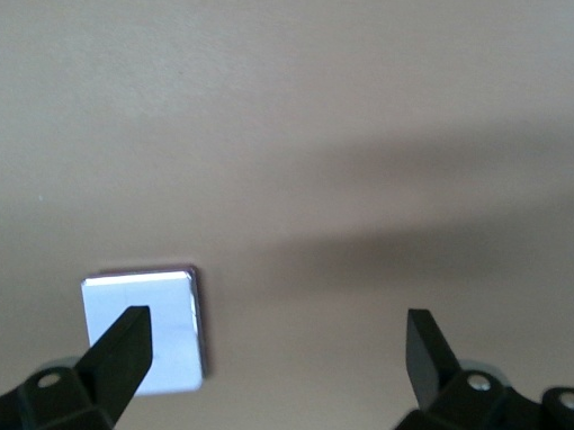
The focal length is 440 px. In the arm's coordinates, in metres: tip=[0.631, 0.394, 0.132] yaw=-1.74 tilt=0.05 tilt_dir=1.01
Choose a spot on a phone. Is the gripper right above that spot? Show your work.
Phone: at (176, 317)
Going straight down, the gripper lands at: (303, 230)
Error right in the image ≈ -0.085 m
Error up in the image ≈ -0.055 m
Image right, in the arm's axes = (cos(yaw), sin(yaw)) = (cos(-1.74), sin(-1.74)) = (-0.168, -0.986)
Image up, in the arm's axes = (-sin(yaw), cos(yaw)) = (0.986, -0.168)
Move = error right × image right + error up × image up = -0.085 × (-0.168, -0.986) + (-0.055) × (0.986, -0.168) = (-0.040, 0.093) m
Goal = tip + move = (0.631, 0.394) + (-0.040, 0.093) = (0.591, 0.487) m
Length of the move = √((-0.040)² + 0.093²) = 0.101 m
Lined up (within 0.02 m)? 0.101 ≥ 0.02, so no
